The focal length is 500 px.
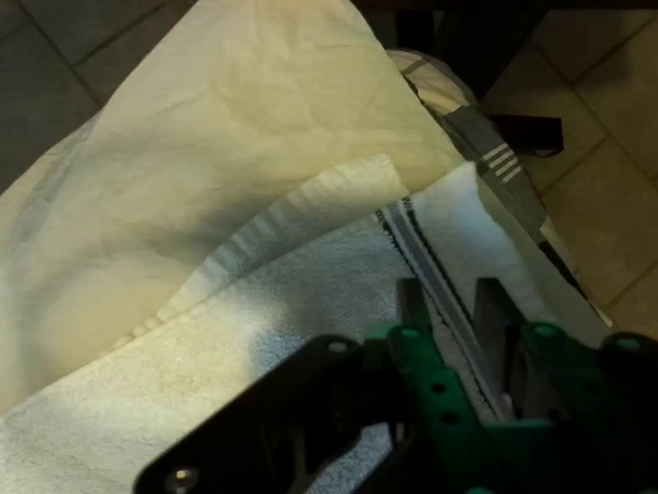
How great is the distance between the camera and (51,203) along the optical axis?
0.25m

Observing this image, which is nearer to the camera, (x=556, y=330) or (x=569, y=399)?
(x=569, y=399)

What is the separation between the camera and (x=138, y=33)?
1.24 metres

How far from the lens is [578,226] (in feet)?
3.99

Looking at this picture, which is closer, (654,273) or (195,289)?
(195,289)

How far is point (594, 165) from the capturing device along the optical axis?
1.23 m

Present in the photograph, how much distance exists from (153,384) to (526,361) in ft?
0.56

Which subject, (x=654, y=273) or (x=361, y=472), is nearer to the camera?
(x=361, y=472)

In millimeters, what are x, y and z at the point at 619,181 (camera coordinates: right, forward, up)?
(731, 1226, 165)

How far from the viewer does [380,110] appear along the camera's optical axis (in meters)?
0.26

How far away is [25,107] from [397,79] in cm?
123.9

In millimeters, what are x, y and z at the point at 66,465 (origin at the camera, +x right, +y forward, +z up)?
(-115, 228, -96)

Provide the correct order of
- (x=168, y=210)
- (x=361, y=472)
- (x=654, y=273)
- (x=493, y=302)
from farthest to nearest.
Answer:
(x=654, y=273), (x=168, y=210), (x=361, y=472), (x=493, y=302)

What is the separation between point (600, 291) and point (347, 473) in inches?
46.68

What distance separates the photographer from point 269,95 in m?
0.25

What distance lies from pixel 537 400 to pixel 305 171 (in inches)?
6.54

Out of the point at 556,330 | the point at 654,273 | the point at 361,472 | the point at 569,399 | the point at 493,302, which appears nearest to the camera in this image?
the point at 569,399

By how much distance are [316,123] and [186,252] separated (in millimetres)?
89

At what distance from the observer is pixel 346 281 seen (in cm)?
23.3

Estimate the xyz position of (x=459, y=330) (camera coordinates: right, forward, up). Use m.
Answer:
(0.061, 0.231, -0.039)

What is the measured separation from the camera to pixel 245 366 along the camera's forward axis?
226 millimetres

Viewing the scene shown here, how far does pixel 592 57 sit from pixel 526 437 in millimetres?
1423

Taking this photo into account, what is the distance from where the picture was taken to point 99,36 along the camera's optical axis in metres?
1.24
